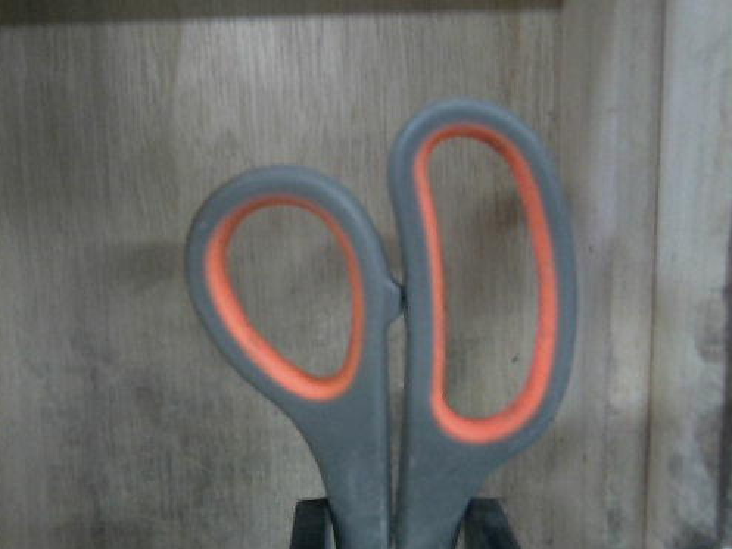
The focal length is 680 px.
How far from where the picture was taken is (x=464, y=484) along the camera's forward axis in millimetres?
138

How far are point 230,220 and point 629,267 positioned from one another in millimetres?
87

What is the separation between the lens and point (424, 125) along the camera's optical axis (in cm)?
13.5

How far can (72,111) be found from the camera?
0.178 metres

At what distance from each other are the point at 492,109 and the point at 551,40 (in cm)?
5.5

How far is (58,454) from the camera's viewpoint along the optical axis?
0.189m

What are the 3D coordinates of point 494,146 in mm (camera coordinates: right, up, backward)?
(26, 26, -141)

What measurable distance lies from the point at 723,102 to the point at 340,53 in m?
0.093

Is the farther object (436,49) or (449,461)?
(436,49)

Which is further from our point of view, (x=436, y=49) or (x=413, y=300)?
(x=436, y=49)

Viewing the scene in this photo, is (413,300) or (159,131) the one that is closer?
(413,300)

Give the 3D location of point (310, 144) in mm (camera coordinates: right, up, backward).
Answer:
(-15, 34, -181)

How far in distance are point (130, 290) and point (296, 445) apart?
0.063m

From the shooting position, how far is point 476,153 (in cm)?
18.3

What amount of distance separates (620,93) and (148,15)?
4.61 inches

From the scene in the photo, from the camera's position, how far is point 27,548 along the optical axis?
0.628ft

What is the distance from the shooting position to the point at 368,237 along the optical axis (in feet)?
0.426

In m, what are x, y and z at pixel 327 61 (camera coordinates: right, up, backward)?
(-0.010, 0.055, -0.179)

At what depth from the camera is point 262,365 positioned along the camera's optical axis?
13.0 centimetres

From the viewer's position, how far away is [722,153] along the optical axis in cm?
12.5
